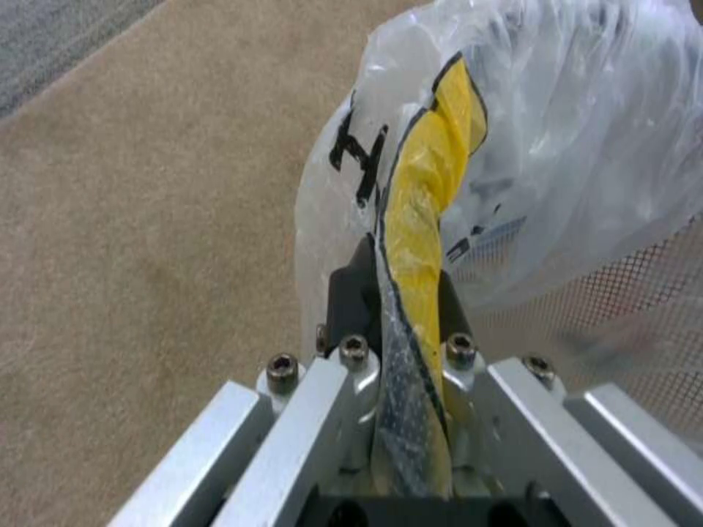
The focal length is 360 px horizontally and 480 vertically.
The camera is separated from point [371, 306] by 0.108m.
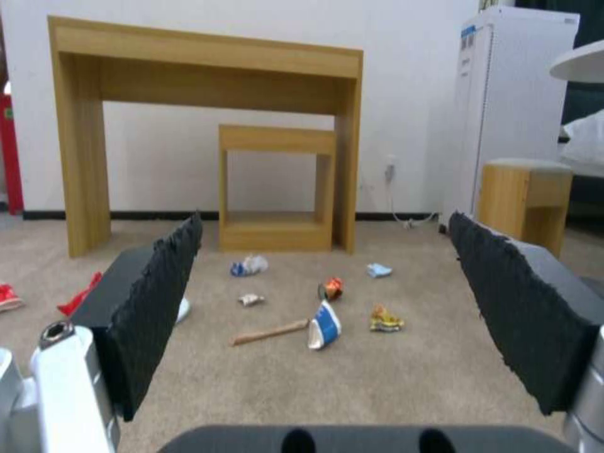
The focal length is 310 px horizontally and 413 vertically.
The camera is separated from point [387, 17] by 2.106m.
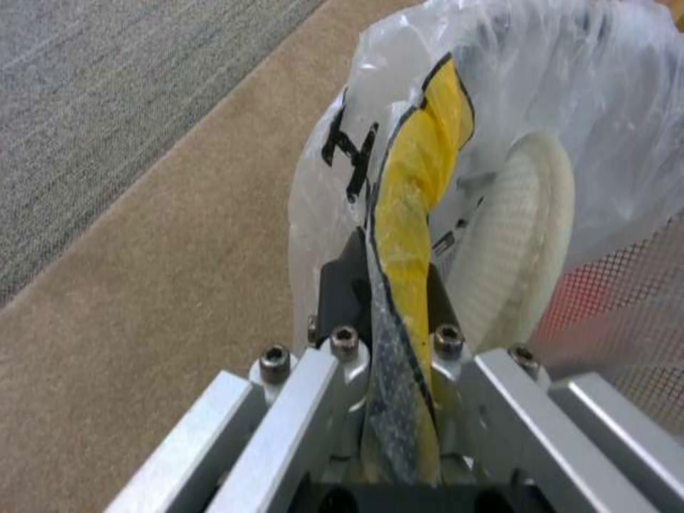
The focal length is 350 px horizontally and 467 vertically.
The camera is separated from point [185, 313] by 0.386m.
